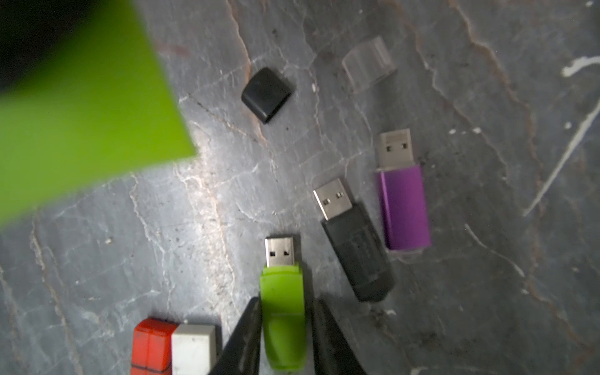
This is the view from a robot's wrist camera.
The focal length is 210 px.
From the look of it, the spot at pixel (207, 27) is 3.6 in from the camera.
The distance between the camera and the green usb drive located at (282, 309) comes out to 3.5 in.
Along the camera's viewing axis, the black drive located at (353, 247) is 3.4 in out.
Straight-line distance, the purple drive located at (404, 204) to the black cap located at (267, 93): 2.7 in.
